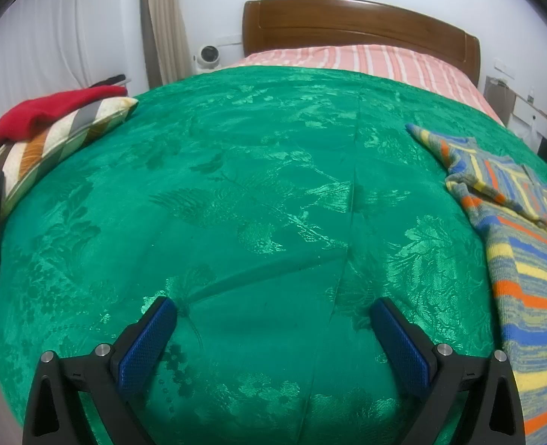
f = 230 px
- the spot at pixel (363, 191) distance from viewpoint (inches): 6
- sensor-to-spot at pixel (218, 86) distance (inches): 19
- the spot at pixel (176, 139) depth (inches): 9
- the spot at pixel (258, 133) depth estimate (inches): 9
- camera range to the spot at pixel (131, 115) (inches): 15
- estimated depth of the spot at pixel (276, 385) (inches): 3
